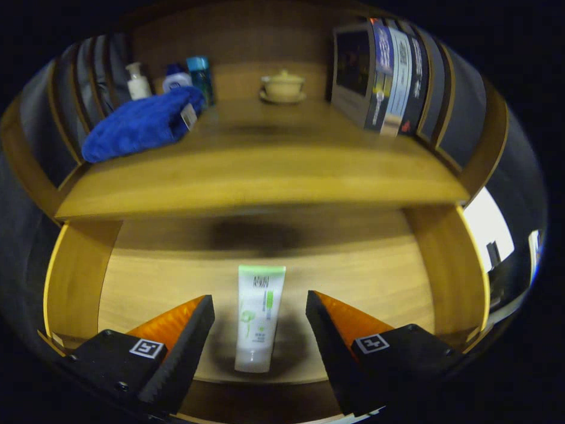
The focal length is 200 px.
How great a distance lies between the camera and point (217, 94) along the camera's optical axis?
1.140 feet

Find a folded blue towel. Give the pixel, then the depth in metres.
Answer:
(139,124), 0.170 metres

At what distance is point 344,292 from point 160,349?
21.1 centimetres

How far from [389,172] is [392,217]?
0.139 metres

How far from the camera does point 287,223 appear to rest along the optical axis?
27.7 centimetres

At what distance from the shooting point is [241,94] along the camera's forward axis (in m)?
0.356

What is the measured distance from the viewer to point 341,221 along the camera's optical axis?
0.932 feet

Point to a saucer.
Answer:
(282, 99)

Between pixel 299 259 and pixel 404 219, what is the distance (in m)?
0.199

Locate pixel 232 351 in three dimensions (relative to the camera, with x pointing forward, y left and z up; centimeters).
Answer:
(15.9, 5.0, -17.6)

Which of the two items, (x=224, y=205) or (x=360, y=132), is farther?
(x=360, y=132)

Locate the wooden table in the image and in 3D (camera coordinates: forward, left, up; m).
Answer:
(259,171), at (0.175, 0.020, 0.042)

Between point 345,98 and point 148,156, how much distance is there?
0.334 m

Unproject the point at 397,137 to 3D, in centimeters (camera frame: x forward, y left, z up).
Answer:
(25.4, -18.6, 13.7)

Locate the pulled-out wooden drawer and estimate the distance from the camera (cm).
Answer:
(157, 279), 20.6 cm

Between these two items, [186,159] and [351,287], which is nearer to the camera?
[186,159]

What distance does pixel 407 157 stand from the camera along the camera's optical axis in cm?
21.4

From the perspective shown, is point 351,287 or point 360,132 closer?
point 351,287

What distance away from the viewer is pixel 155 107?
0.627ft

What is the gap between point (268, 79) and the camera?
0.279 m

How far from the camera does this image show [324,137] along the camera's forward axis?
0.753 ft
